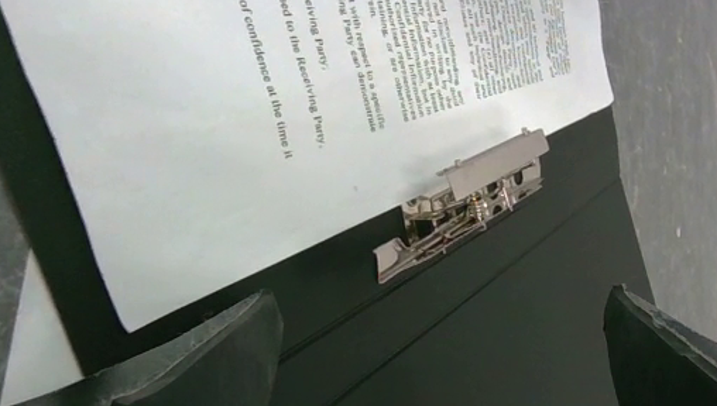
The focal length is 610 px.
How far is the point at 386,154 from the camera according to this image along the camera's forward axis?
0.194 metres

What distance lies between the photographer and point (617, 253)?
1.096 feet

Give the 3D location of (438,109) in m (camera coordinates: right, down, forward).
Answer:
(0.029, -0.033, 0.216)

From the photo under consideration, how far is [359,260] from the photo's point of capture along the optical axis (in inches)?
7.22

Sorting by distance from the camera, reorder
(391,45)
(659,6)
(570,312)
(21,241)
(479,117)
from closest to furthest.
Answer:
(21,241), (391,45), (479,117), (570,312), (659,6)

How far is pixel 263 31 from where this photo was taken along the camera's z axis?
0.164 m

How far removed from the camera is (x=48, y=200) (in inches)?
4.96

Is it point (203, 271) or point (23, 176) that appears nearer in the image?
point (23, 176)

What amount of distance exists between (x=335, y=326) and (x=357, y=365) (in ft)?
0.049

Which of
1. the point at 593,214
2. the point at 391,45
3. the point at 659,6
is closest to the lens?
the point at 391,45

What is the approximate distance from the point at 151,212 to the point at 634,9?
361 millimetres

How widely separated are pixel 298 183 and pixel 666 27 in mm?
392

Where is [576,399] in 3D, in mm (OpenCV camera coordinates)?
(108, 98, 286)

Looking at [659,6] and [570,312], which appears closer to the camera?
[570,312]

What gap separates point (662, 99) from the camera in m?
0.425

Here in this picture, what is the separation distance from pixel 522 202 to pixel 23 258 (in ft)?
0.619

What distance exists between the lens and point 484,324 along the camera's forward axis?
9.03 inches

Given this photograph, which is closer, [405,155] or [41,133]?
[41,133]

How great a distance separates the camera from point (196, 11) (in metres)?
0.151

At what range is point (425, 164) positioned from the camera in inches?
8.24

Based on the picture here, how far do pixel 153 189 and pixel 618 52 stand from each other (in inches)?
12.32

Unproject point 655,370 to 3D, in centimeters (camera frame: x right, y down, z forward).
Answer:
(5.5, 3.1, 10.5)

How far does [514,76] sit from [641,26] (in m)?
0.196
